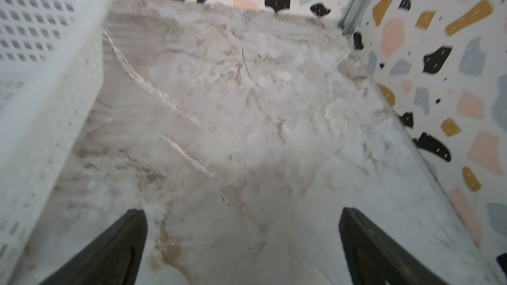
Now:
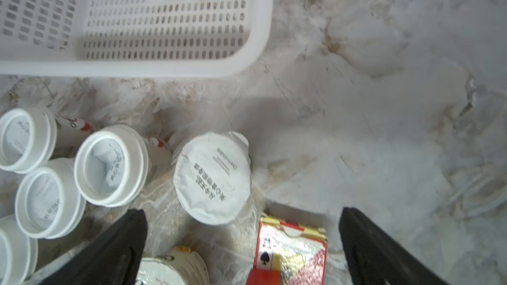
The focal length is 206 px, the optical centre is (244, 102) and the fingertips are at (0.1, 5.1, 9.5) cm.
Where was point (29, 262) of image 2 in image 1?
out of view
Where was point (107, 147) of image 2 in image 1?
out of view
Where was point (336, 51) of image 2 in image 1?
[174, 262]
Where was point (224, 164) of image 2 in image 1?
out of view
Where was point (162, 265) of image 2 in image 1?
out of view
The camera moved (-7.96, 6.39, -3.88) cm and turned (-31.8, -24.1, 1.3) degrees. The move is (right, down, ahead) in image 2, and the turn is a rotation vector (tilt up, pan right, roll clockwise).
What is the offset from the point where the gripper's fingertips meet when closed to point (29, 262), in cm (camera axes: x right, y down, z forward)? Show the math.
Same point in image 1: out of view, so can't triangulate
Depth by eye ~ 20.8 cm
Right of the camera ~ -21.7 cm
Down from the camera ~ 15.1 cm
Offset = (right, down, depth) - fingertips = (-21.7, 15.1, 20.8) - (0.1, 5.1, 9.5) = (-21.8, 10.0, 11.3) cm
Would the fingertips close on that exact spot? no
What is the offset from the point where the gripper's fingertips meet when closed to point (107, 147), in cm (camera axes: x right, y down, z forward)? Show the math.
Same point in image 1: out of view, so can't triangulate
Depth by eye ~ 20.7 cm
Right of the camera ~ -13.7 cm
Down from the camera ~ 4.2 cm
Offset = (right, down, depth) - fingertips = (-13.7, 4.2, 20.7) - (0.1, 5.1, 9.5) = (-13.8, -0.9, 11.2) cm
Would the fingertips close on that exact spot? no
